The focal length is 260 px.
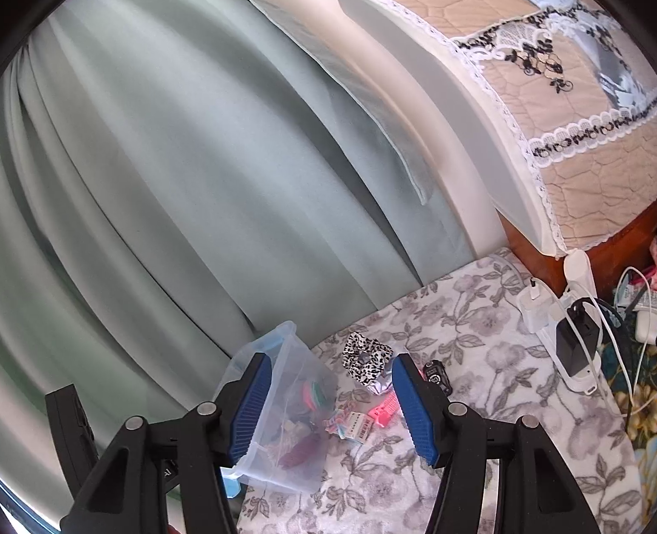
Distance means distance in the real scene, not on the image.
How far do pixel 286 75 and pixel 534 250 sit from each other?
42.5 centimetres

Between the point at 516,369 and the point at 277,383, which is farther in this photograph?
the point at 277,383

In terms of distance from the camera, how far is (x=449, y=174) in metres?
0.41

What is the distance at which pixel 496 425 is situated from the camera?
2.32 inches

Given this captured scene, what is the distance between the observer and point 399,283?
49.7 centimetres

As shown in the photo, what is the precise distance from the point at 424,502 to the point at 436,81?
1.647ft

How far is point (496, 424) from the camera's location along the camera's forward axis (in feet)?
0.19

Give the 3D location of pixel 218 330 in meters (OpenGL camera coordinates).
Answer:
(-0.250, -0.142, -0.540)

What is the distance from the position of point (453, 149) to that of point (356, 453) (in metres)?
0.51

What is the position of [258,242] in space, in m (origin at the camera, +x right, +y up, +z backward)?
(-0.128, 0.047, -0.468)

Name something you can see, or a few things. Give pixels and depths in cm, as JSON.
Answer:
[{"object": "barcode-like strip", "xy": [358, 425], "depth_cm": 32.8}]

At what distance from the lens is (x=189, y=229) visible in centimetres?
43.8

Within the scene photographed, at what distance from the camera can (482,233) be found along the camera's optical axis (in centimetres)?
43.8

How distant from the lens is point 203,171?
15.90 inches

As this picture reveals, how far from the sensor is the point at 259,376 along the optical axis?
3.69 inches

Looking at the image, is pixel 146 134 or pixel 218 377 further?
pixel 218 377

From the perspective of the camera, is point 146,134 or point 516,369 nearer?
point 516,369

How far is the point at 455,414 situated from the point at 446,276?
1.514 feet
